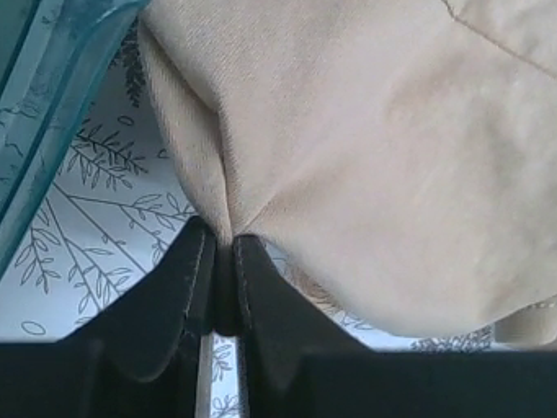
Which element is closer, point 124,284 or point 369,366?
point 369,366

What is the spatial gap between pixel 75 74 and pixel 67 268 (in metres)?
0.074

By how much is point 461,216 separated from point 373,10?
0.259 ft

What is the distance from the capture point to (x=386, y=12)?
192mm

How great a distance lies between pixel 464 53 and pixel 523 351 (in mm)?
195

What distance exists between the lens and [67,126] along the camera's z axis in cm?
14.3

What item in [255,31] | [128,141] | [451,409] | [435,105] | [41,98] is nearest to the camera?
[451,409]

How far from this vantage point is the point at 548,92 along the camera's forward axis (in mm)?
227

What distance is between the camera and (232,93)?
159mm

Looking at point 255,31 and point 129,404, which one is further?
point 255,31

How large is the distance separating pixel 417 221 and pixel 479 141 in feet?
0.119

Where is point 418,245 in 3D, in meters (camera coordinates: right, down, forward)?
(0.046, 0.012, 0.218)

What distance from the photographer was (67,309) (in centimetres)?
20.0

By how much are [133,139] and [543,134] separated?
142 millimetres

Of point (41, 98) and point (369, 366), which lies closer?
point (369, 366)

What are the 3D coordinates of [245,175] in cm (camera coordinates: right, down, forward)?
(-0.8, -0.8, 15.7)

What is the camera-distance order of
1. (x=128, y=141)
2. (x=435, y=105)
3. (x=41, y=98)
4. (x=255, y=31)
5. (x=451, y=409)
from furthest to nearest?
(x=435, y=105) > (x=128, y=141) > (x=255, y=31) > (x=41, y=98) > (x=451, y=409)

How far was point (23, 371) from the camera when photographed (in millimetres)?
34

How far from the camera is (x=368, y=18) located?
18.8 cm

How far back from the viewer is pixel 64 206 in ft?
0.616

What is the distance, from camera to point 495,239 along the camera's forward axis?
0.233m

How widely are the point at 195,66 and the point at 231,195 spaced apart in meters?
0.033

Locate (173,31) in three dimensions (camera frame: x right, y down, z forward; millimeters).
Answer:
(-26, -44, 154)
